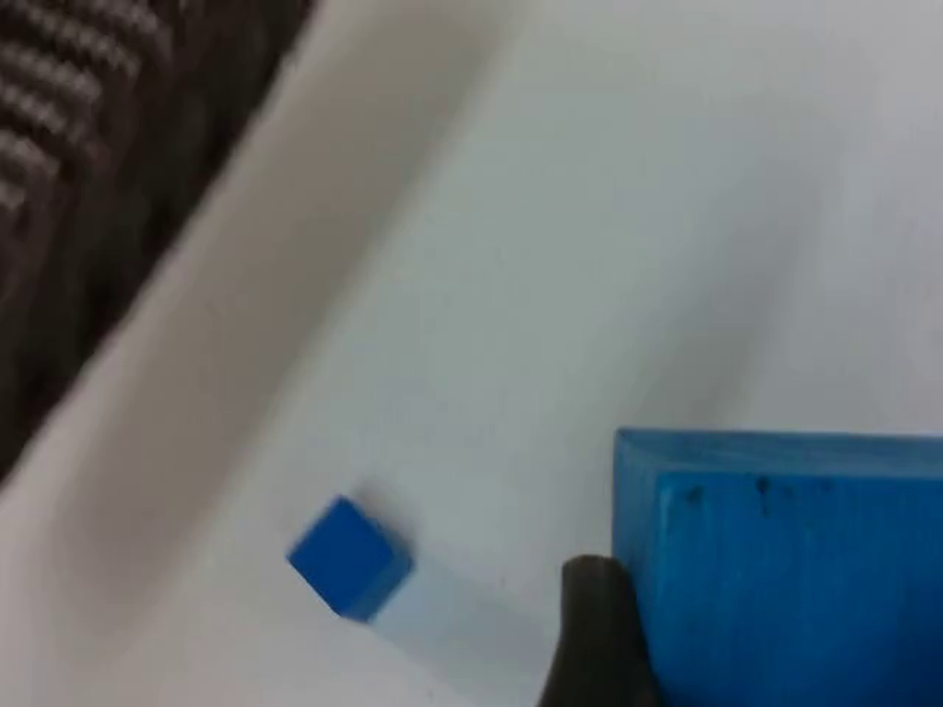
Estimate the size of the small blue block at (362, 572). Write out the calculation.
Real span: about 3.7 cm
Edge pixels: (311, 529), (390, 596)
Span in pixels = sqrt((390 - 311)^2 + (596 - 529)^2) = 104 px
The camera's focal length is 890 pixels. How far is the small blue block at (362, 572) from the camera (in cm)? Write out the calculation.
Depth = focal length * real span / span in pixels = 890 * 3.7 / 104 = 31.7 cm
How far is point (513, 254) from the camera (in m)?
0.372
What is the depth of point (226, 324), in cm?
38.2
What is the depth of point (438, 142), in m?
0.396
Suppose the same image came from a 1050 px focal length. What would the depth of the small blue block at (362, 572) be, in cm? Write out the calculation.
Depth = focal length * real span / span in pixels = 1050 * 3.7 / 104 = 37.4 cm
